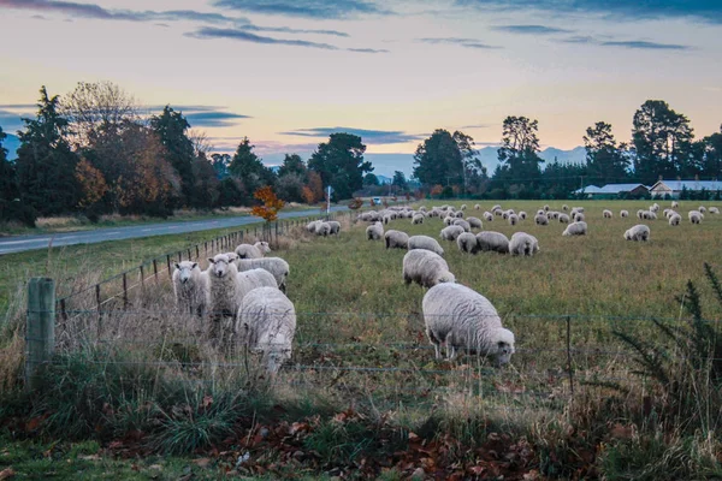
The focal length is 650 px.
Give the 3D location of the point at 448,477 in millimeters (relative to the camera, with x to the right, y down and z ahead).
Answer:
(748, 2039, 5543)

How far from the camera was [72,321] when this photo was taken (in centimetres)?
821

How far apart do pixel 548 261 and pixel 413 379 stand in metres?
16.2

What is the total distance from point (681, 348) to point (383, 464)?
3.23 meters

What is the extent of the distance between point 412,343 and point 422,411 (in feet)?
14.5

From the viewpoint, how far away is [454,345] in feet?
34.6

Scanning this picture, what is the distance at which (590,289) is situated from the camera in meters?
16.7

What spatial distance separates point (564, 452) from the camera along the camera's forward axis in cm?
577

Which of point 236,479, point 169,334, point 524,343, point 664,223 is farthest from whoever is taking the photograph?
point 664,223

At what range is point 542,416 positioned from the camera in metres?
6.09

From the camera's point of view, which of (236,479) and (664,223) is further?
(664,223)

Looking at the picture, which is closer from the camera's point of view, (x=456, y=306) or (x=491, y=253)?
(x=456, y=306)

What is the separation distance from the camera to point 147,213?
56.2 metres

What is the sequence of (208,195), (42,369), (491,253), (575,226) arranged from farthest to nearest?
(208,195) > (575,226) > (491,253) > (42,369)

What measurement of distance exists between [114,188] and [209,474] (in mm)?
52324

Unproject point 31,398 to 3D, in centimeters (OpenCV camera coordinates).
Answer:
(-353, 170, 694)

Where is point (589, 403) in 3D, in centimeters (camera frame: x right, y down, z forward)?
(216, 154, 611)

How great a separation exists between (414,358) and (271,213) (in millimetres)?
27449

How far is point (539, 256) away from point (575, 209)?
37883mm

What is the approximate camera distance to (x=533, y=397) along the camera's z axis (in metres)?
6.98

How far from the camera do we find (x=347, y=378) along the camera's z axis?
340 inches

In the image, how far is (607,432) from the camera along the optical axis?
5.91m

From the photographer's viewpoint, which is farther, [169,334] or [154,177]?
[154,177]
